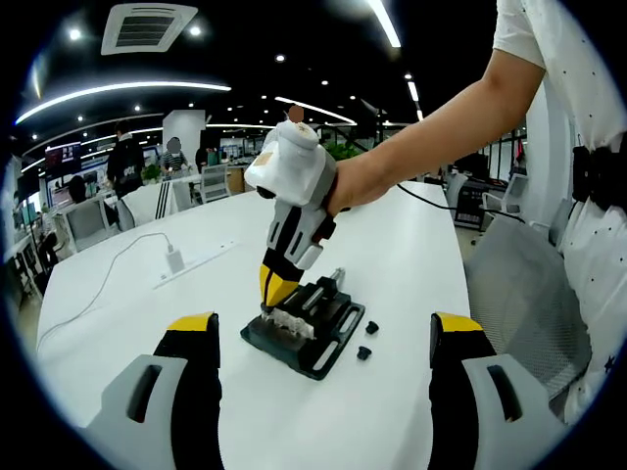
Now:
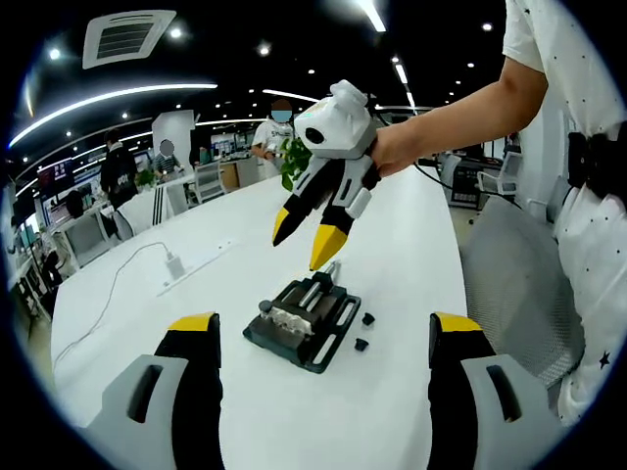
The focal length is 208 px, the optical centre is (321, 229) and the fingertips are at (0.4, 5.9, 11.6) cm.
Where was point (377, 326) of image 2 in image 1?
[381, 335]
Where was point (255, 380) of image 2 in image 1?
[250, 382]
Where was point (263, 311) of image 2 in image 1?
[264, 312]
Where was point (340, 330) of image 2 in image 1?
[342, 337]
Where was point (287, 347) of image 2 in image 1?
[287, 349]
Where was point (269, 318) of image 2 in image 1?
[270, 319]
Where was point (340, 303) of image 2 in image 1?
[344, 309]
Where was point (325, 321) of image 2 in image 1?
[328, 327]
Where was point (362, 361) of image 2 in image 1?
[364, 369]
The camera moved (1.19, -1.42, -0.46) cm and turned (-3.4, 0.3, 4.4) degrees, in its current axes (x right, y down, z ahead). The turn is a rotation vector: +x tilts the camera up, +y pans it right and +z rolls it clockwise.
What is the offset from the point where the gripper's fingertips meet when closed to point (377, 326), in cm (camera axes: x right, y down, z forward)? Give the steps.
Same point in image 1: (381, 335)
Lens distortion: too large to triangulate
Estimated depth ≈ 27.8 cm
Right of the camera ≈ 8.4 cm
Down from the camera ≈ 14.5 cm
From the fingertips = (right, down, depth) − fingertips = (8.4, 14.5, 27.8) − (0.4, 5.9, 11.6) = (8.0, 8.6, 16.2) cm
Is that point where the fingertips would close? no
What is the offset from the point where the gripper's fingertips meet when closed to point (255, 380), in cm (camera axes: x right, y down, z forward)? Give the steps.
Same point in image 1: (250, 382)
Lens distortion: large, but it has little effect on this depth
Corrected for the turn = (250, 382) rotated by (3.4, -0.3, -4.4) degrees = (263, 369)
Parallax in y = 369 − 380 = -11 px
Pixels from centre = 369 − 229 = 140 px
Depth = (focal length × move down − pixels from centre × move ahead) / parallax = (208 × (-1.42) − 140 × (-0.46)) / (-11) = (-295.36 − (-64.4)) / (-11) = -230.96 / (-11) = 21.0 cm
Right of the camera ≈ -8.7 cm
Down from the camera ≈ 20.0 cm
From the fingertips = (right, down, depth) − fingertips = (-8.7, 20.0, 21.0) − (0.4, 5.9, 11.6) = (-9.1, 14.1, 9.4) cm
Is that point where the fingertips would close? no
